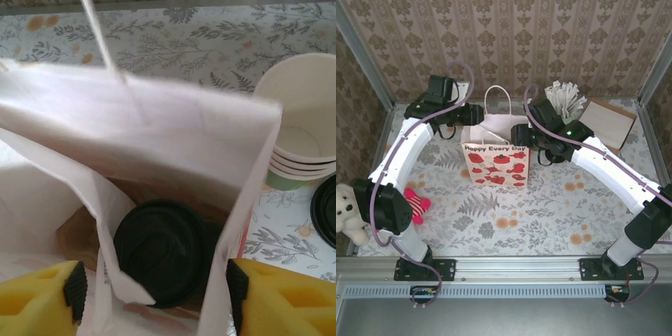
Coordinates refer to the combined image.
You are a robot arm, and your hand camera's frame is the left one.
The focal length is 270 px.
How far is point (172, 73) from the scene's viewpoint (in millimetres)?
428

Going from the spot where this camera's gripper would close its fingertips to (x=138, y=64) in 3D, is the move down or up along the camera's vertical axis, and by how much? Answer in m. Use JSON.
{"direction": "up", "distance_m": 0.206}

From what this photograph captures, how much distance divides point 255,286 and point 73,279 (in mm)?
53

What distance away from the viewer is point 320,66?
21.4 cm

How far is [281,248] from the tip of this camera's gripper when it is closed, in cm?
27.1

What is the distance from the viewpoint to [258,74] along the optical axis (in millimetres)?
394

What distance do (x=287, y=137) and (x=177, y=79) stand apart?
0.194 meters

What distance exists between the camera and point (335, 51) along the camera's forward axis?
0.378 metres

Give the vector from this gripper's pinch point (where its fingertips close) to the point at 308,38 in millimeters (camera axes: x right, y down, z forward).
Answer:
(202, -218, 300)

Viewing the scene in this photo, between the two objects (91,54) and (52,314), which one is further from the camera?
(91,54)

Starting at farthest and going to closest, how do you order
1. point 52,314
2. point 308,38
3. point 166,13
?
point 166,13
point 308,38
point 52,314

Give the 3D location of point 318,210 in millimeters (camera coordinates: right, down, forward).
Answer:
(161, 46, 301)

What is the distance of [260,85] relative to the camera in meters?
0.216

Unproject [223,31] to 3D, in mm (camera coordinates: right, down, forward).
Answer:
(87, -213, 430)

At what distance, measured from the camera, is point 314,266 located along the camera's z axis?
12.15 inches

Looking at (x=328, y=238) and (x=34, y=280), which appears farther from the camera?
(x=328, y=238)

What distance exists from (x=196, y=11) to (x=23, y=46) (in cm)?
34.6

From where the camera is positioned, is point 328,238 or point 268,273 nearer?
point 268,273

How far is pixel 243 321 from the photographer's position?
0.084 m

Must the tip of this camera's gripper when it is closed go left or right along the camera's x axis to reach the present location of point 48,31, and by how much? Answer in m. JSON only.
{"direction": "left", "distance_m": 0.235}

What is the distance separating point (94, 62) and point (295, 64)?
359mm

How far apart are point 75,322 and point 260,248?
0.281 metres

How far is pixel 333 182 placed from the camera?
0.296m

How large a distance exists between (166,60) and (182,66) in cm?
3.0

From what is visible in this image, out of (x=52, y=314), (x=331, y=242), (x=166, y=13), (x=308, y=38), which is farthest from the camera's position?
(x=166, y=13)

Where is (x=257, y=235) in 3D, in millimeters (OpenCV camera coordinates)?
(107, 81, 331)

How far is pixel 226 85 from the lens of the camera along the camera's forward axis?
1.314ft
